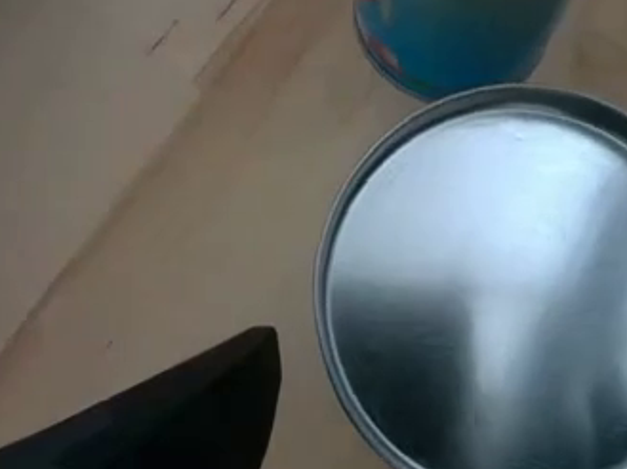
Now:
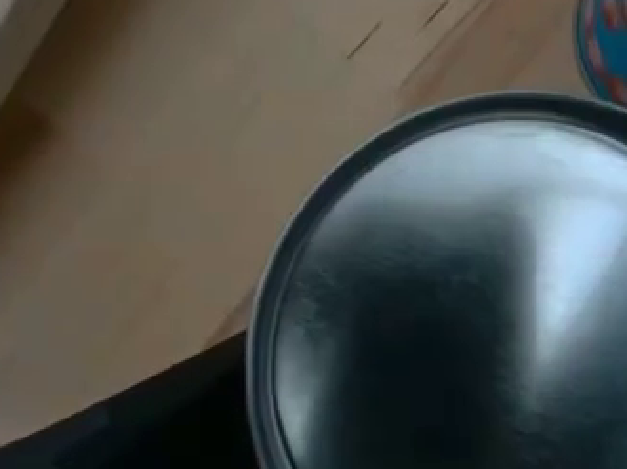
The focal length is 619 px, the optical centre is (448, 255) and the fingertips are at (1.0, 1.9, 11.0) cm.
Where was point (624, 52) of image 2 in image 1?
[372, 15]
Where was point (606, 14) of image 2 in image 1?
out of view
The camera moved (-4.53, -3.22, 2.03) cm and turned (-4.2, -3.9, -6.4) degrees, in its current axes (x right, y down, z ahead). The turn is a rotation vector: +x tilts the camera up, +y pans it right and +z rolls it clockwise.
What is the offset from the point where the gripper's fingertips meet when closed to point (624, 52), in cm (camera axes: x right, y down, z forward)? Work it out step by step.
In image 1: (372, 15)
Lens distortion: small
With the camera's turn undone = (372, 15) rotated by (4.2, 3.9, 6.4) degrees = (443, -42)
Shift in x = 443 − 624 = -181 px
Pixels from centre = 443 − 448 = -5 px
Depth = (focal length × move right − pixels from centre × move ahead) ÷ shift = (619 × (-4.53) − (-5) × 2.03) ÷ (-181) = (-2804.07 − (-10.15)) ÷ (-181) = -2793.92 ÷ (-181) = 15.4 cm
Right of the camera = (x − centre x) × depth ÷ focal length = (624 − 448) × 15.4 ÷ 619 = 4.4 cm
Down from the camera = (y − centre y) × depth ÷ focal length = (52 − 255) × 15.4 ÷ 619 = -5.1 cm
Offset = (right, down, depth) − fingertips = (4.4, -5.1, 15.4) − (1.0, 1.9, 11.0) = (3.4, -7.0, 4.4) cm
Would closing now pinch that exact spot? no
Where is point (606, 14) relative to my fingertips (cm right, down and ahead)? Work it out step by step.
In image 1: out of view, so can't triangulate
Estimated depth ≈ 15.8 cm
Right of the camera = (x − centre x) × depth ÷ focal length = (606 − 448) × 15.8 ÷ 619 = 4.0 cm
Down from the camera = (y − centre y) × depth ÷ focal length = (14 − 255) × 15.8 ÷ 619 = -6.2 cm
Offset = (right, down, depth) − fingertips = (4.0, -6.2, 15.8) − (1.0, 1.9, 11.0) = (3.0, -8.1, 4.8) cm
Would closing now pinch that exact spot? no
